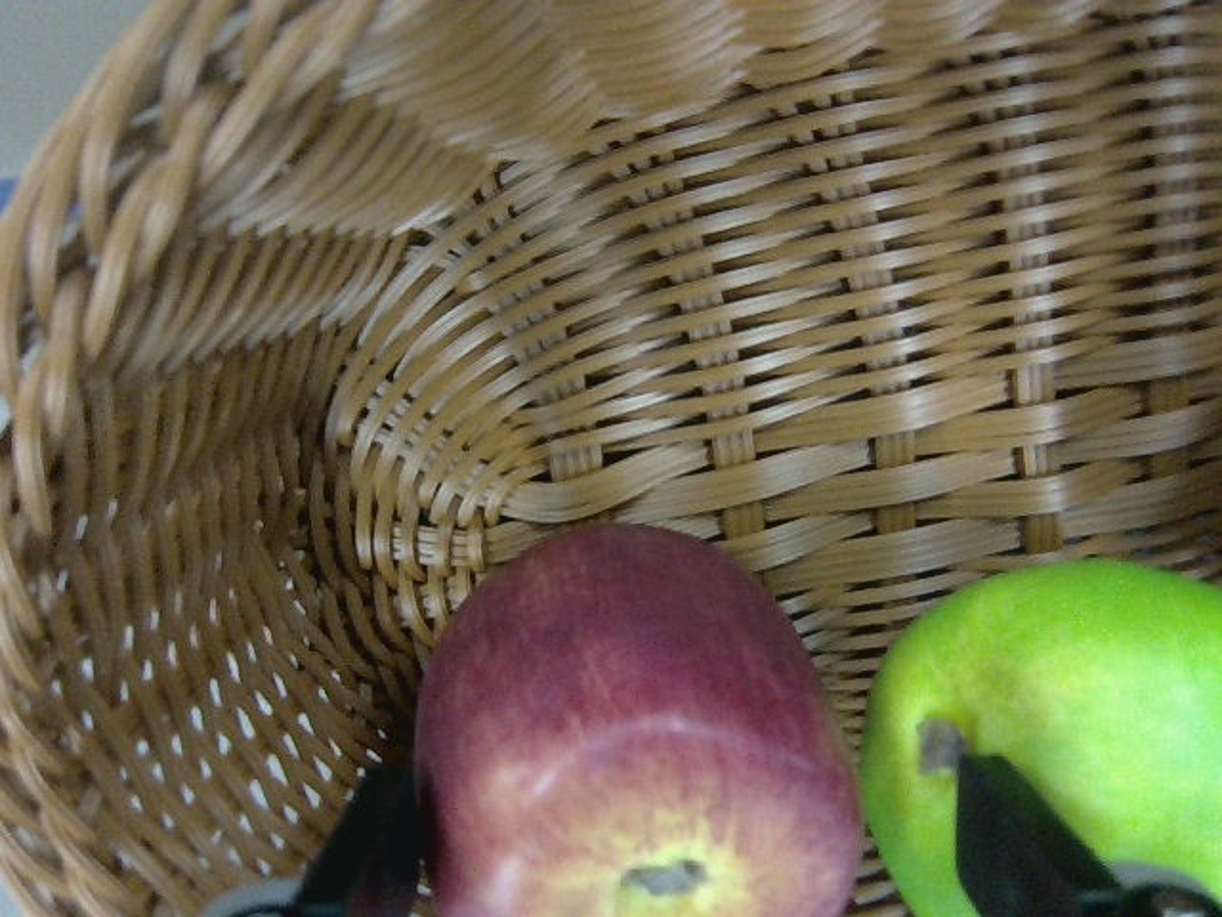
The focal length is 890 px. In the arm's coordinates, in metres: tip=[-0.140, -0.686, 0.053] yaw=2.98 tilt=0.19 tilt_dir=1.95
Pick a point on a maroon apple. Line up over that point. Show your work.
Maroon apple: at (631, 744)
Where the gripper would land: (681, 781)
Offset right in the picture ~ -0.012 m
Offset up in the picture ~ 0.025 m
Picture right, in the arm's axes = (cos(yaw), sin(yaw)) = (cos(2.98), sin(2.98)) = (-0.987, 0.161)
Picture up, in the arm's axes = (-sin(yaw), cos(yaw)) = (-0.161, -0.987)
Move = offset right * picture right + offset up * picture up = -0.012 * (-0.987, 0.161) + 0.025 * (-0.161, -0.987) = (0.008, -0.027) m
Goal = tip + move = (-0.140, -0.686) + (0.008, -0.027) = (-0.132, -0.713) m
Length of the move = sqrt(0.008**2 + (-0.027)**2) = 0.028 m
Lined up before the move (within 0.02 m)? 0.028 >= 0.02, so no
